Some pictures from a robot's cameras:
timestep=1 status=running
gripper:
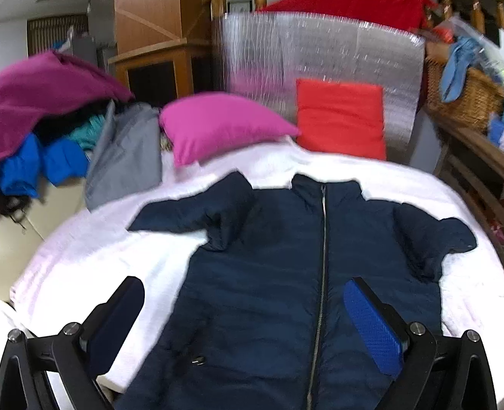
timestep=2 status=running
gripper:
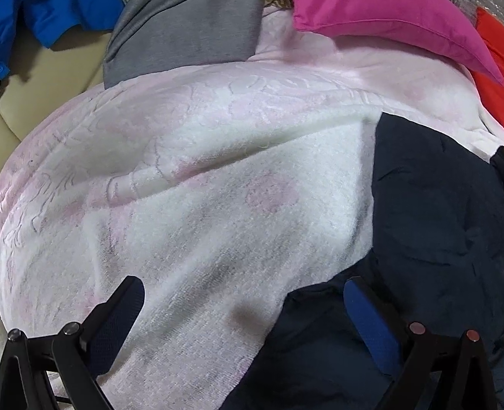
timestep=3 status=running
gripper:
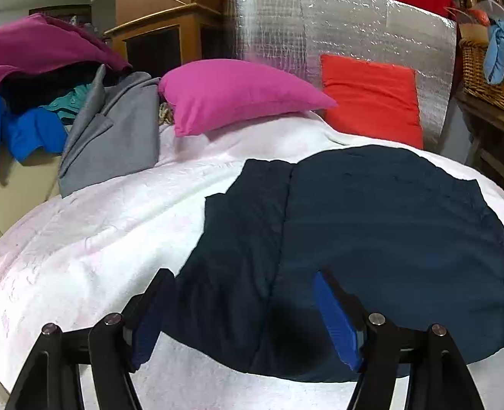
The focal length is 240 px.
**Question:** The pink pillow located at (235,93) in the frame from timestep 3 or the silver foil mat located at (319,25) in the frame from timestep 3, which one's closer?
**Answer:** pink pillow

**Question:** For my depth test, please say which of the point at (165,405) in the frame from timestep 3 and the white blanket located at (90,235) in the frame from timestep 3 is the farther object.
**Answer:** white blanket located at (90,235) in the frame from timestep 3

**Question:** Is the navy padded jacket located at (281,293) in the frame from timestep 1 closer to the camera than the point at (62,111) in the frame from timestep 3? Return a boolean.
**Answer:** true

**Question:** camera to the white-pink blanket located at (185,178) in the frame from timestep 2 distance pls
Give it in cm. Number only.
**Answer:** 18.8

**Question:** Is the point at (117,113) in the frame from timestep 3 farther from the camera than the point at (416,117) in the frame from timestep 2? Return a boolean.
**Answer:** true

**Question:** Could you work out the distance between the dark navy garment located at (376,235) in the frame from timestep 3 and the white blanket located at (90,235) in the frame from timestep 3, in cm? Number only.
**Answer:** 37.9

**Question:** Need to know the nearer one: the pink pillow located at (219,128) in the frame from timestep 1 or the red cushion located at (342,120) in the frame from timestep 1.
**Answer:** pink pillow

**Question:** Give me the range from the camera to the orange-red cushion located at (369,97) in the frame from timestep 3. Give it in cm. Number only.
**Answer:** 68.3

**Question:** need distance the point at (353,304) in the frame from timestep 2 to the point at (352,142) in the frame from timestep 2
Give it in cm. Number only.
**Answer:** 16.4

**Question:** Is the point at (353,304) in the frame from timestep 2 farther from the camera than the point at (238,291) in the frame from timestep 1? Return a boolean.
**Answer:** false

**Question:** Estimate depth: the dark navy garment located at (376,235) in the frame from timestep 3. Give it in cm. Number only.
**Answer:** 19.2

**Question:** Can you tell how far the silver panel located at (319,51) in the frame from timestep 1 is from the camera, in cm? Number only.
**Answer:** 84.7

